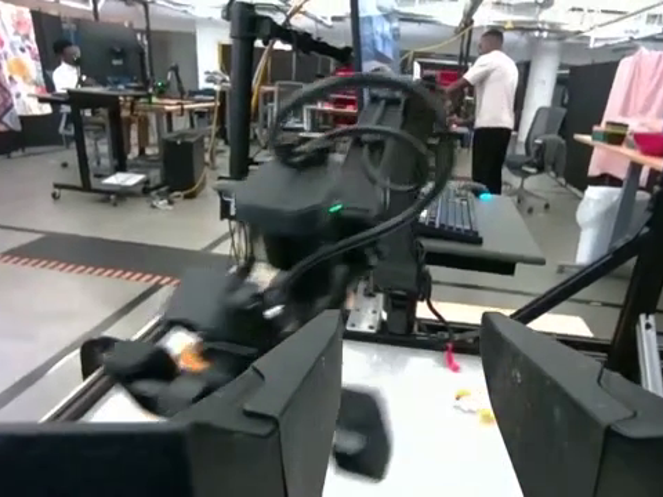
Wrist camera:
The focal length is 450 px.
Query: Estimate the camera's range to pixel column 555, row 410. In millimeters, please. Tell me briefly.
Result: From where the picture was taken, pixel column 555, row 410 is about 69 millimeters away.
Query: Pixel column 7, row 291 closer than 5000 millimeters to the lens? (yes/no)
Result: Yes
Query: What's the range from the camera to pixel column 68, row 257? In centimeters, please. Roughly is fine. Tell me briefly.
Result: The camera is separated from pixel column 68, row 257 by 305 centimeters.
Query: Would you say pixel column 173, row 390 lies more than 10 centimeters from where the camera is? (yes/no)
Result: Yes
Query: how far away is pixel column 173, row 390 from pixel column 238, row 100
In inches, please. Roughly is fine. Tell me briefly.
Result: From pixel column 238, row 100 to pixel column 173, row 390 it is 36 inches.
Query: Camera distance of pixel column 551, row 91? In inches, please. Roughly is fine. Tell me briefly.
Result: Pixel column 551, row 91 has a depth from the camera of 196 inches.
